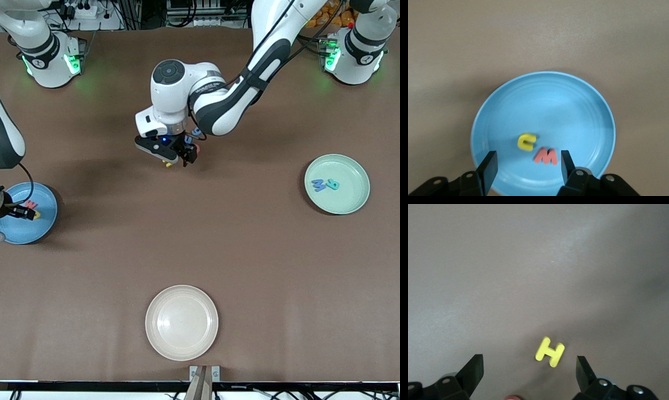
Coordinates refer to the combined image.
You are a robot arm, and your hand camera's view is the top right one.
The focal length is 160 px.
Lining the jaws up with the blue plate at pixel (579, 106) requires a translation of 6.9 centimeters right and 4.1 centimeters up.
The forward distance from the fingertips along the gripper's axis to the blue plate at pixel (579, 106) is 6.6 centimeters.
